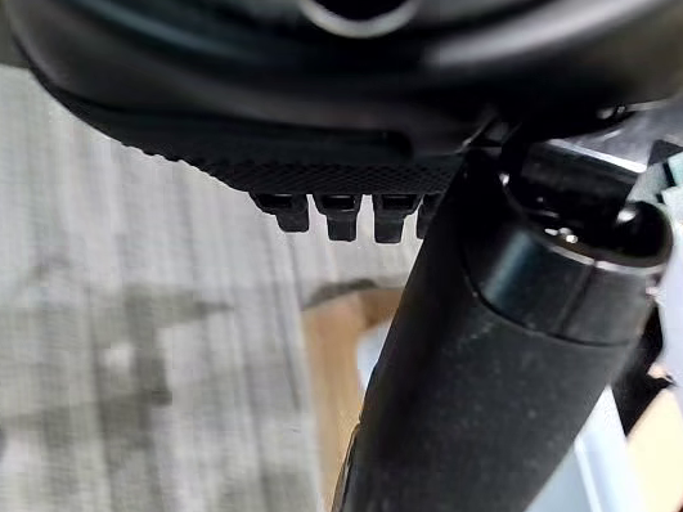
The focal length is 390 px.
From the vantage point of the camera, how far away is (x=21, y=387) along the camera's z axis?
493mm

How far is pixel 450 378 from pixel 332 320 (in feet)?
1.812

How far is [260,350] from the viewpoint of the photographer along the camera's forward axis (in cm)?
63.8

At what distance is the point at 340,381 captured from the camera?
59.8 cm

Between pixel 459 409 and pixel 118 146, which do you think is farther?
pixel 118 146

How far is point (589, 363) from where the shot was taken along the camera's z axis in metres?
0.060

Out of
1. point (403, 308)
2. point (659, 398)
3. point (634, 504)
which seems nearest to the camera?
point (403, 308)

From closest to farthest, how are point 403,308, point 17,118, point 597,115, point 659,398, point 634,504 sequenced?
point 597,115 < point 403,308 < point 634,504 < point 659,398 < point 17,118

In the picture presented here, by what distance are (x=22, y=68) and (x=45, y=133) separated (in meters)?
0.096

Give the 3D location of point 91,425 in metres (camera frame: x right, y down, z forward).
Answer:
(-0.309, 0.211, 0.515)

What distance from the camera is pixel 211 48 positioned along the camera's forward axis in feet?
0.155

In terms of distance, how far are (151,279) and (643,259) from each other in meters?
0.623

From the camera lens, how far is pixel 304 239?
2.413 feet

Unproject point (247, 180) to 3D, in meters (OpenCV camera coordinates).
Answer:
(-0.020, -0.016, 0.088)

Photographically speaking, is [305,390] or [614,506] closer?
[614,506]

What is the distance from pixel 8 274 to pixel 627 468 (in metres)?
0.667

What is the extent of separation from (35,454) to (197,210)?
368mm

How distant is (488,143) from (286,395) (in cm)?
63.9

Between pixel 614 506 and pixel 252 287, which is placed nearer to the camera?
pixel 614 506

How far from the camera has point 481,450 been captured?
0.072 meters

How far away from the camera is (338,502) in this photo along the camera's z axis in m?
0.105

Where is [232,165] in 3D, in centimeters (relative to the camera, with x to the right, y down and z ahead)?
(-2.1, -1.7, 7.7)

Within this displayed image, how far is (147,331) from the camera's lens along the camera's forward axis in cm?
57.0
